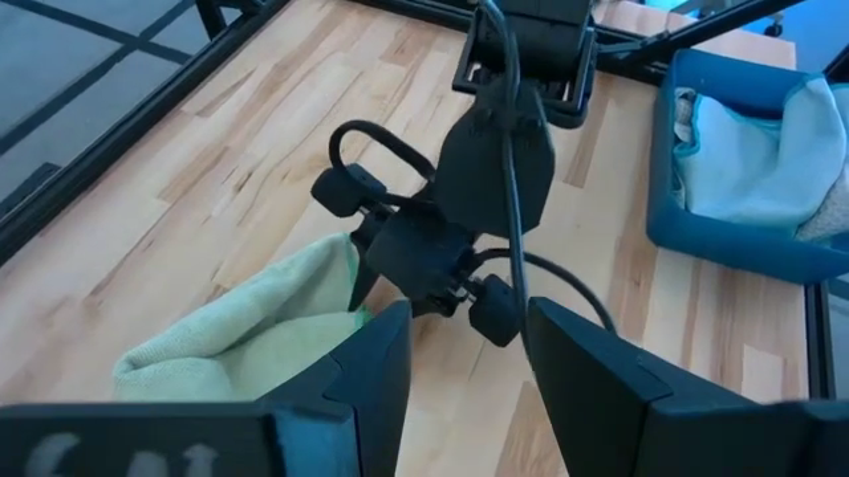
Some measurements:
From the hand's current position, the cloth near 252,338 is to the left.
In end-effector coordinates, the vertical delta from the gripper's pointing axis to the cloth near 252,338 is fourteen centimetres down.
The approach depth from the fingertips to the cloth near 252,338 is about twenty-one centimetres.
